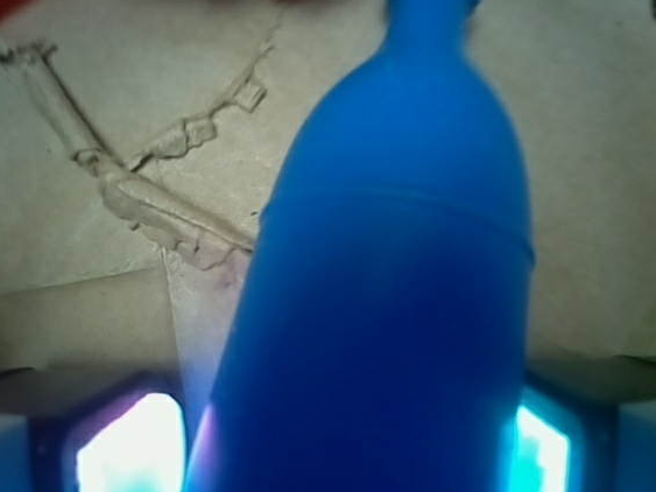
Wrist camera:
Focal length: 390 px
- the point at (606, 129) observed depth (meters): 0.097
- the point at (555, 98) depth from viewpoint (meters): 0.099
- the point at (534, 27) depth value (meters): 0.100
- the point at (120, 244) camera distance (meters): 0.103
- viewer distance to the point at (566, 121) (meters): 0.098
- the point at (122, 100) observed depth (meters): 0.107
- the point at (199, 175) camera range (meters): 0.104
